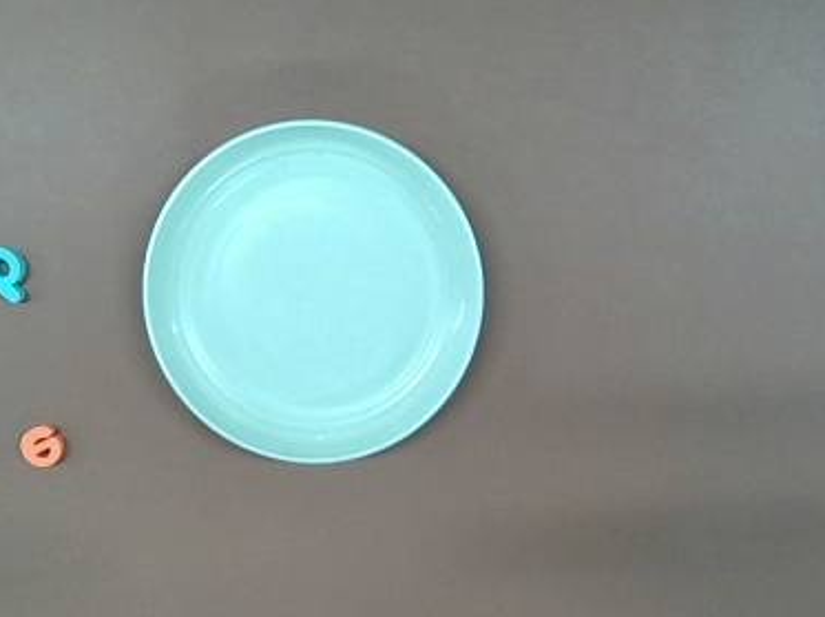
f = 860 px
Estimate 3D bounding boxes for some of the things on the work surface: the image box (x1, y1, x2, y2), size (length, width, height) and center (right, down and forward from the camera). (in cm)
light turquoise plate: [144, 122, 482, 464], [19.4, 19.1, 2.0], [-5.9, -0.6, 51.5] cm

